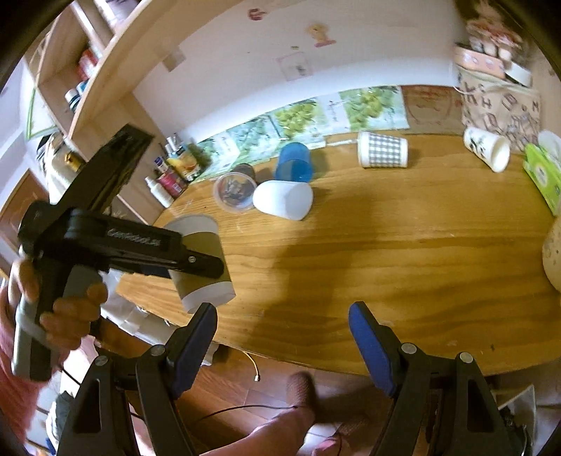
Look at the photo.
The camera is 23.8 cm above the tabletop.
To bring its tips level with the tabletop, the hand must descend 12.4 cm.
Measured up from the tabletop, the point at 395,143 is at 5.1 cm.
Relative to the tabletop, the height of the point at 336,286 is 0.0 cm.
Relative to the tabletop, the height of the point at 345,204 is 0.0 cm.
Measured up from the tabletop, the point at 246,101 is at 15.3 cm.
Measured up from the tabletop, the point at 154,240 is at 19.2 cm.
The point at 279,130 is 3.5 cm above the tabletop.
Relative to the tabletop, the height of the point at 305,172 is 2.5 cm.
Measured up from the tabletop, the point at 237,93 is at 18.9 cm.
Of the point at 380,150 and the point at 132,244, the point at 132,244 is higher.
